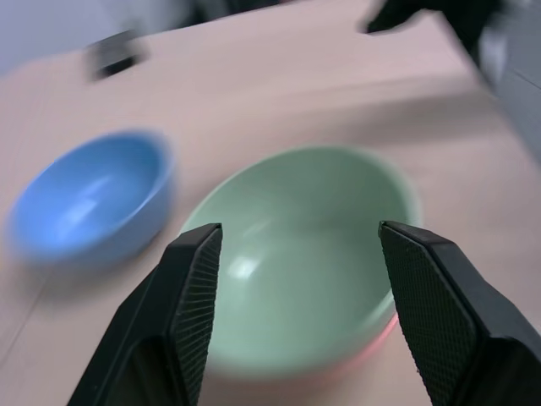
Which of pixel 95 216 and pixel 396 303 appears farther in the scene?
pixel 95 216

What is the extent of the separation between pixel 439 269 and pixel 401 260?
0.062ft

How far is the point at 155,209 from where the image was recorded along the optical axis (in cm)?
26.8

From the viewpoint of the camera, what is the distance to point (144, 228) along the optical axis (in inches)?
10.45

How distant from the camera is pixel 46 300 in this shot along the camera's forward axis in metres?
0.287

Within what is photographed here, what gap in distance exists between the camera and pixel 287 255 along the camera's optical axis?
240 mm

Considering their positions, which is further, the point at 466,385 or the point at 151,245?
the point at 151,245

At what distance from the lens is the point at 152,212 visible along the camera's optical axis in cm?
26.6

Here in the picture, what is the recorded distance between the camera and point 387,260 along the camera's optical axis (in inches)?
3.86

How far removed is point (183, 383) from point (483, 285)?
0.198 ft

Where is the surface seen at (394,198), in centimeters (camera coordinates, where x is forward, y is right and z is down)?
(20.3, 7.5, -0.4)

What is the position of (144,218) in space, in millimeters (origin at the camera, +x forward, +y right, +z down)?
(261, -99, 11)

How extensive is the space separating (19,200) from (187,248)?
0.321 m

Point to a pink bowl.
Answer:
(373,347)

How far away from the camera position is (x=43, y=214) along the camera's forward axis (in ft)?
1.032

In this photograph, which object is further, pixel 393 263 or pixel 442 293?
pixel 393 263

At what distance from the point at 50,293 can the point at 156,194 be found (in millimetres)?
139

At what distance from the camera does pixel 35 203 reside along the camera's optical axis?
1.052 feet
